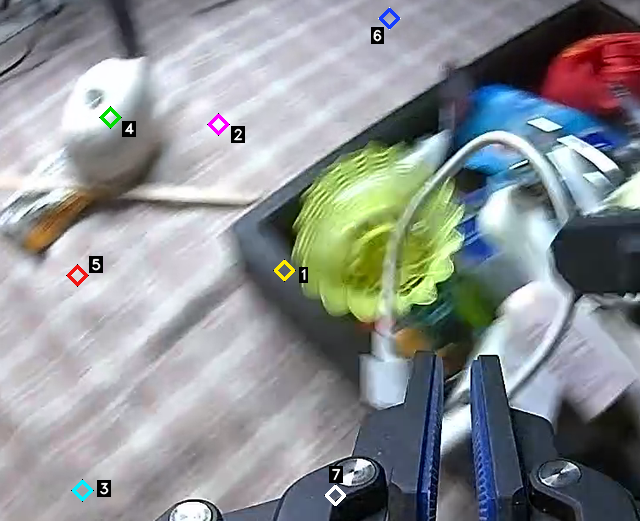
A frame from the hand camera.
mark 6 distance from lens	386 mm
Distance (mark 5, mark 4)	88 mm
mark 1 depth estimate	235 mm
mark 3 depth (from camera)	228 mm
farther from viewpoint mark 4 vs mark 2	Mark 2
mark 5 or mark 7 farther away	Mark 5
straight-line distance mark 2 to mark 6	166 mm
